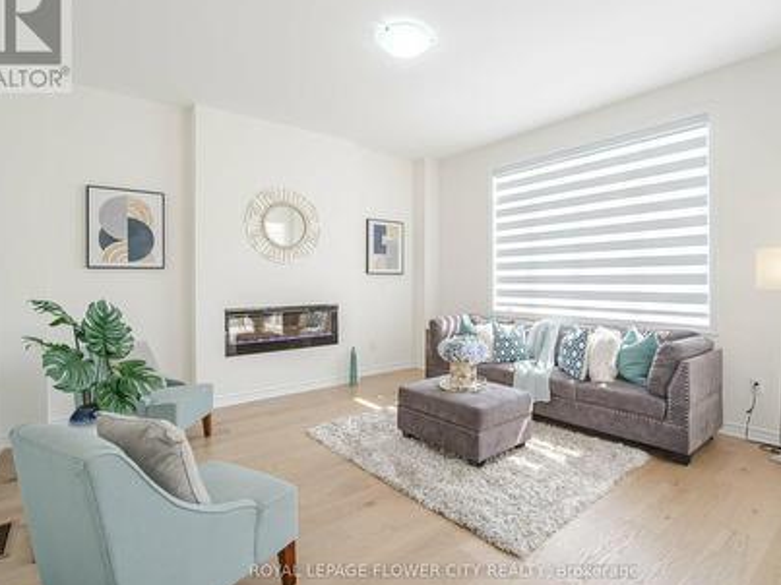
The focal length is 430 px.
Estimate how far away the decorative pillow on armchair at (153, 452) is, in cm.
138.3
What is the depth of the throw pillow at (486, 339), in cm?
425.4
